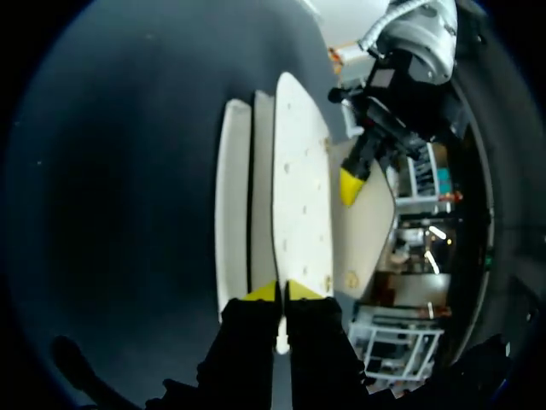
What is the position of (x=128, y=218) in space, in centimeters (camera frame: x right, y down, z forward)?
(-9.0, 0.3, 7.9)

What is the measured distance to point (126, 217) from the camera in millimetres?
78

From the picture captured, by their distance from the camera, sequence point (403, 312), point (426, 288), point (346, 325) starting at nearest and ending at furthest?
1. point (346, 325)
2. point (403, 312)
3. point (426, 288)

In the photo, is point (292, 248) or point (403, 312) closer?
point (292, 248)

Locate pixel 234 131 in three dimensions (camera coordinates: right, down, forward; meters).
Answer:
(-0.041, -0.070, 0.144)

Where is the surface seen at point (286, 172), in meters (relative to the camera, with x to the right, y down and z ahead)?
(0.003, -0.026, 0.115)

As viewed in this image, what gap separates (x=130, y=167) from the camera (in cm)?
8.0

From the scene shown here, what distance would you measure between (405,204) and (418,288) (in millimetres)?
2860

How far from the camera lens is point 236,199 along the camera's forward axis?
143mm

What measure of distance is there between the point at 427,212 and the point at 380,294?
2768 millimetres

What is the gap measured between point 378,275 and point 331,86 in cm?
491.3

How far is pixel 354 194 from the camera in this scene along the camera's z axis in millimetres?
186

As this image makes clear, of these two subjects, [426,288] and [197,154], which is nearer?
[197,154]

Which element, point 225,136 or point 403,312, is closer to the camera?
point 225,136

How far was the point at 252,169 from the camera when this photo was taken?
15.3 cm

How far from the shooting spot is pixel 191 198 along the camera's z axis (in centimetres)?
11.5

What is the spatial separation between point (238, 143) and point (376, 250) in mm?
161

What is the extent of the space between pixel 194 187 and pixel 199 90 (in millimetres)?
83

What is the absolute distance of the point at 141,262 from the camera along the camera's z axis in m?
0.08

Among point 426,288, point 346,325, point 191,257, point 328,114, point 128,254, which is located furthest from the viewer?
point 426,288

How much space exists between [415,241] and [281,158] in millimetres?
4555

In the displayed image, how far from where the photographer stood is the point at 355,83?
267.4 centimetres

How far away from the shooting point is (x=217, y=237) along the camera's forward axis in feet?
0.42
